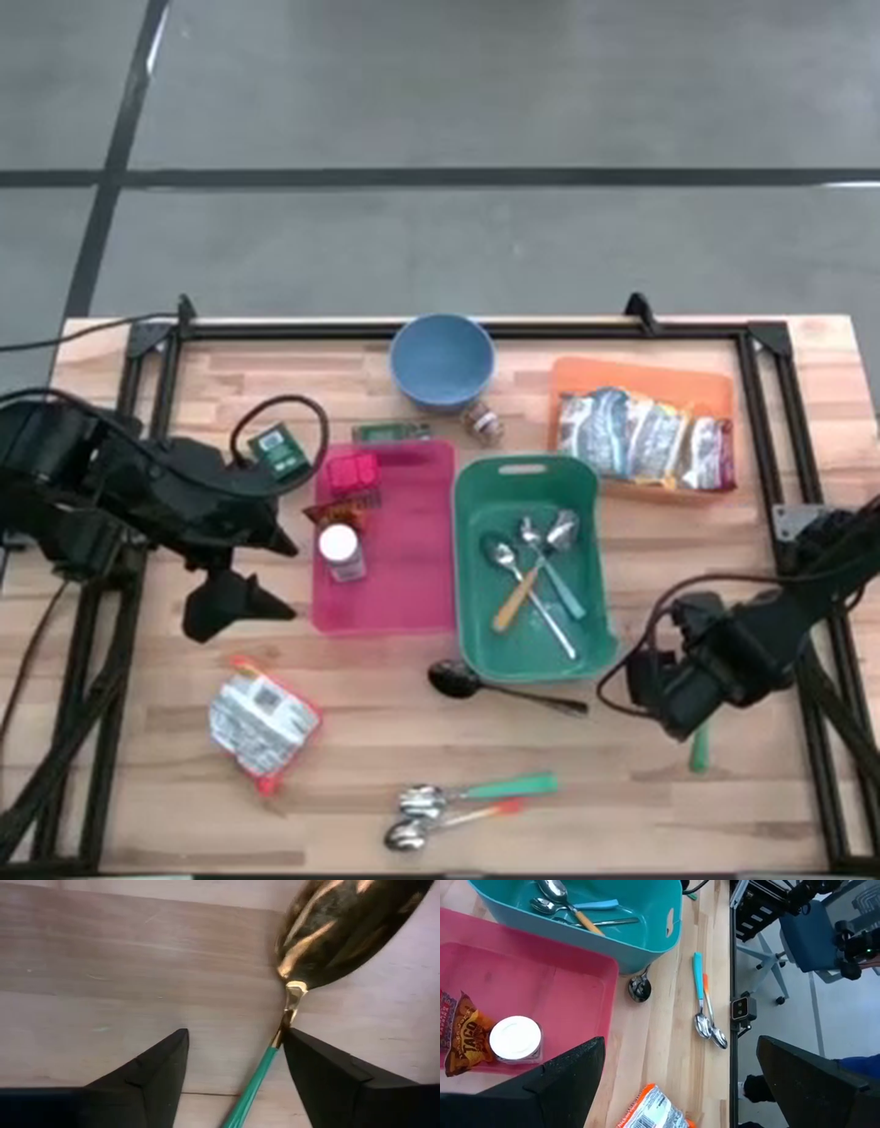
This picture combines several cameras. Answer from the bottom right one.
Input: How much lateral travel brings the tool tip in line with the taco packet @ (x=456, y=1035)?
Output: Just about 0.199 m to the left.
Input: is the gripper right of the white-lidded jar @ (x=516, y=1038)
Output: Yes
